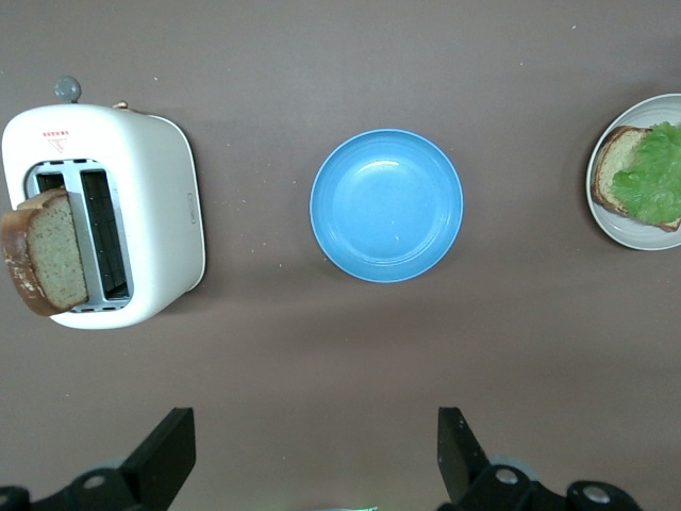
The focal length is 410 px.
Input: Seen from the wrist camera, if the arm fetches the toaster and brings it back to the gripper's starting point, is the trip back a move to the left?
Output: no
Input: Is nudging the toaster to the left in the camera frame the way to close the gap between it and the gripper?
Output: no
